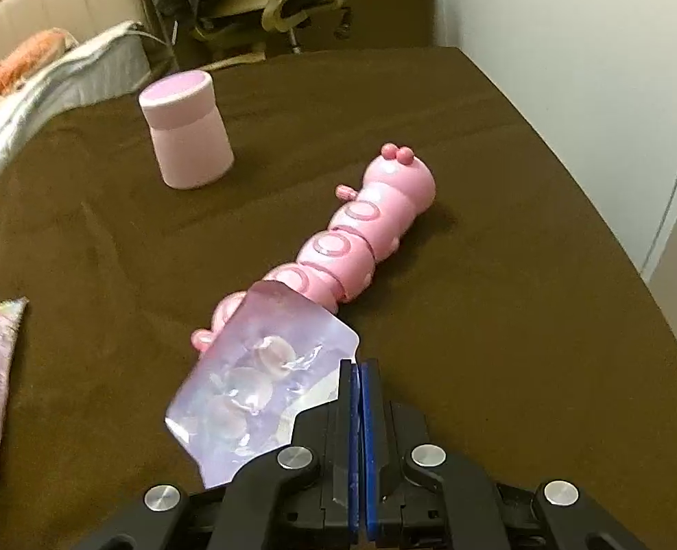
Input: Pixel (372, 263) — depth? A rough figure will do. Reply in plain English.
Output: About 19cm.
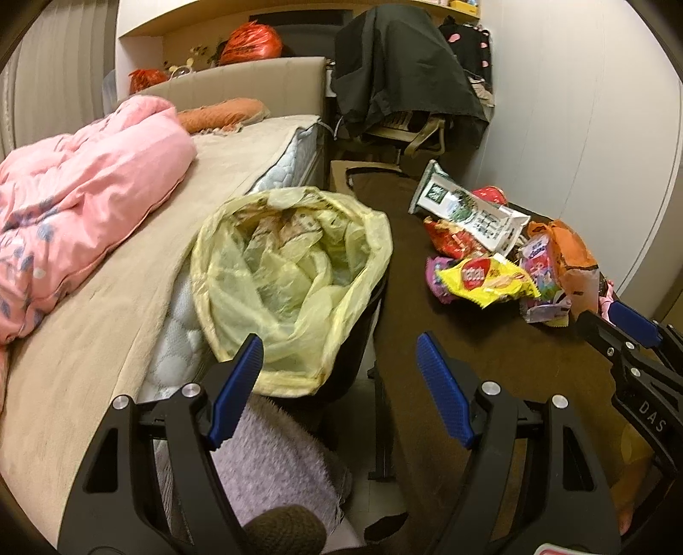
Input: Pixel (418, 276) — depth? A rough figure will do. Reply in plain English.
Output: About 27cm.
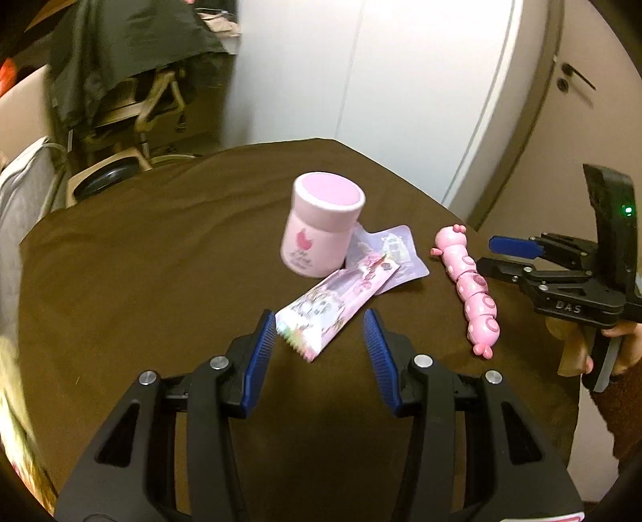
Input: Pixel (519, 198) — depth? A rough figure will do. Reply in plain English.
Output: About 69cm.
